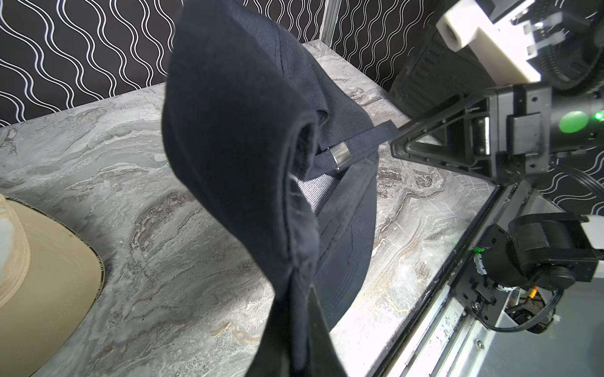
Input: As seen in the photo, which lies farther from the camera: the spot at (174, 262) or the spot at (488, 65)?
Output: spot at (174, 262)
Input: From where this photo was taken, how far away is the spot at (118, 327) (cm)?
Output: 27.7
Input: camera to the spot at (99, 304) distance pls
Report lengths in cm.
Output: 28.7
